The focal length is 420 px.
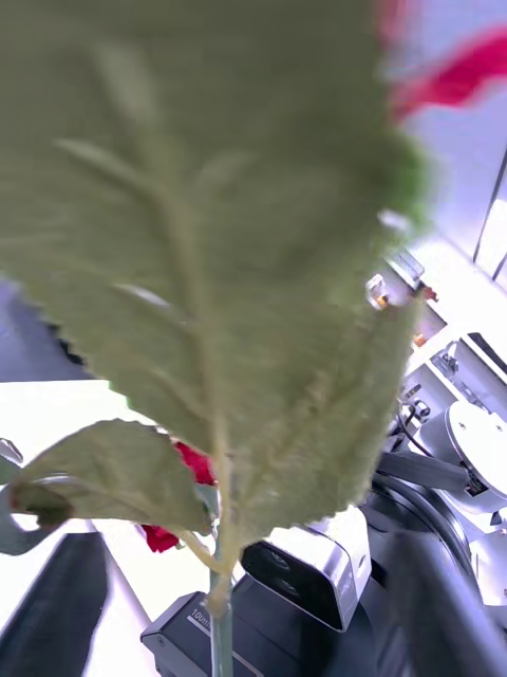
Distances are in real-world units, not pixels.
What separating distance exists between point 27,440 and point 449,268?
4.913 metres

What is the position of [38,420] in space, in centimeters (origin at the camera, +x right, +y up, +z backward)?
(-28.6, -11.0, -55.3)

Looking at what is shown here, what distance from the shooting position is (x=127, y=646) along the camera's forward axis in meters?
0.429

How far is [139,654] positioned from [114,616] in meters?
0.046

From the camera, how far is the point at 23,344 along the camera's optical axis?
185.6 cm

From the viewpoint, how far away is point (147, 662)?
0.435 metres

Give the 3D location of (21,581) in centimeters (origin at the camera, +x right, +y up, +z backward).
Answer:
(-22.1, -23.4, -39.5)

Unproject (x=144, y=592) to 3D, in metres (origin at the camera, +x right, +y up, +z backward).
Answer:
(-0.124, -0.295, -0.477)

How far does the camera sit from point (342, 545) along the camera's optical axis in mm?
123

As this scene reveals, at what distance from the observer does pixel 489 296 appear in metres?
4.579

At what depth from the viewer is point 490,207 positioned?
4.043 metres

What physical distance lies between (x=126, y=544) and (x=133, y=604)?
67 mm

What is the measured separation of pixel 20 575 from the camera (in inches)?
15.65

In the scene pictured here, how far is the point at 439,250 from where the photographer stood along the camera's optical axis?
4646mm

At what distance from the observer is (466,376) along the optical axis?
4.399 metres
